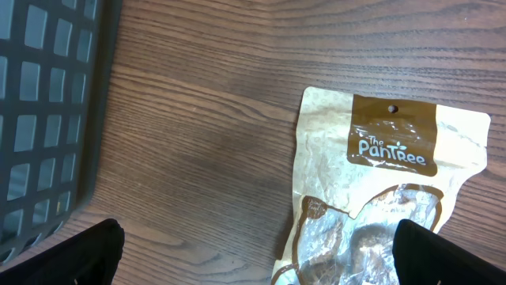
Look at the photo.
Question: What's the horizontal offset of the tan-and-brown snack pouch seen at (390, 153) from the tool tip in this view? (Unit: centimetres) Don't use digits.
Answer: Eleven centimetres right.

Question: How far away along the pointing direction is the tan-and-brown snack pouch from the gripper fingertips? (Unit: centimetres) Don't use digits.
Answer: Eleven centimetres.

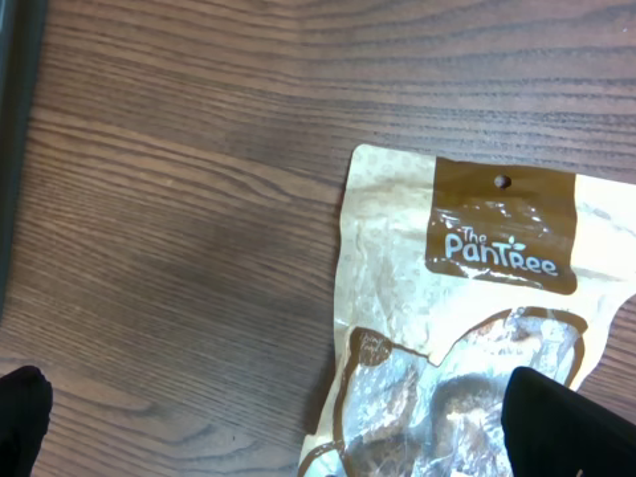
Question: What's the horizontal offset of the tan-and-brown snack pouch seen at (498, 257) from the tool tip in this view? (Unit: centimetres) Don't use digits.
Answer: Eleven centimetres right.

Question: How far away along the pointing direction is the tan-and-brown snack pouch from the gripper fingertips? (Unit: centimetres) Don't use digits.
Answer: Eleven centimetres.

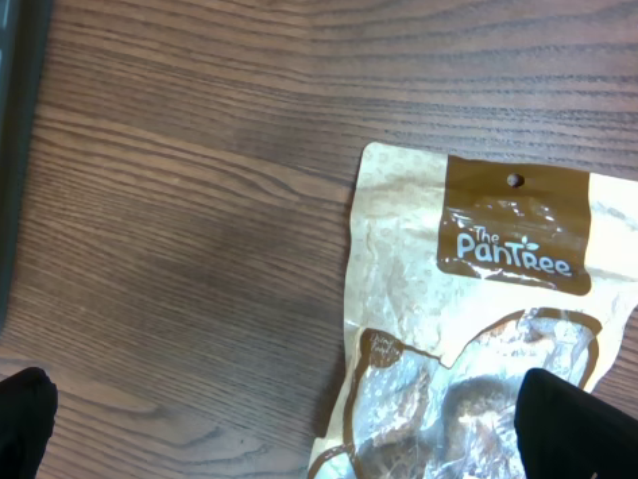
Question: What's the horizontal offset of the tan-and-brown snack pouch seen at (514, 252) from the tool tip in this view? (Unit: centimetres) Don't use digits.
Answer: Eleven centimetres right.

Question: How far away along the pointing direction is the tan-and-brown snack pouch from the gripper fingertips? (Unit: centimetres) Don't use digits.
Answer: Eleven centimetres.

